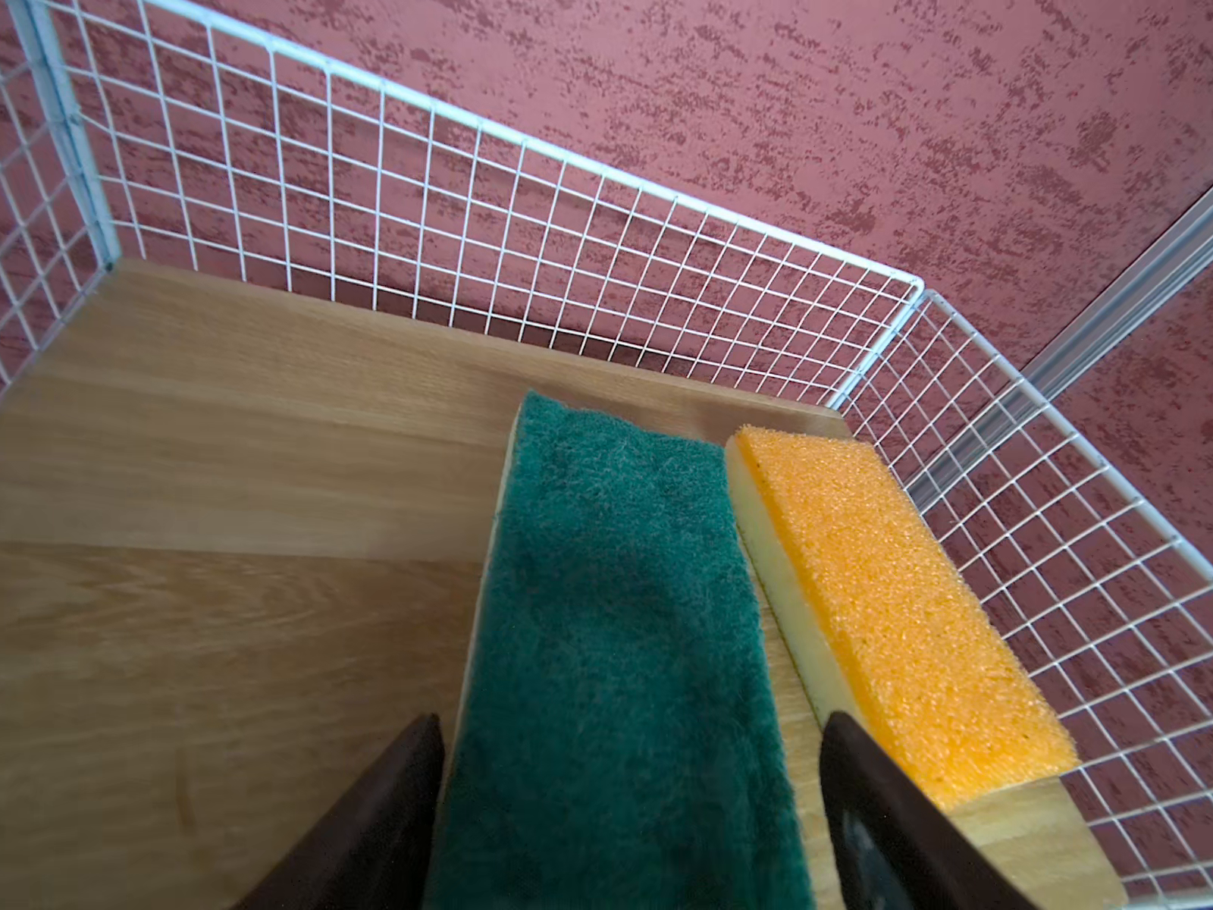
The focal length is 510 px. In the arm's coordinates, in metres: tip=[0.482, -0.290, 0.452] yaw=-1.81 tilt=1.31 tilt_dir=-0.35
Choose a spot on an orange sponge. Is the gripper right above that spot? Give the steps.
Orange sponge: at (892, 615)
Going straight down, the gripper lands at: (582, 791)
Gap right in the picture ≈ 0.087 m
Gap up in the picture ≈ 0.046 m
Picture right, in the arm's axes = (cos(yaw), sin(yaw)) = (cos(-1.81), sin(-1.81)) = (-0.237, -0.972)
Picture up, in the arm's axes = (-sin(yaw), cos(yaw)) = (0.972, -0.237)
Move = gap right × picture right + gap up × picture up = 0.087 × (-0.237, -0.972) + 0.046 × (0.972, -0.237) = (0.024, -0.095) m
New position = tip + move = (0.482, -0.290) + (0.024, -0.095) = (0.506, -0.385) m
Distance to move = √(0.024² + (-0.095)²) = 0.098 m
Lined up (within 0.02 m)? 0.098 ≥ 0.02, so no
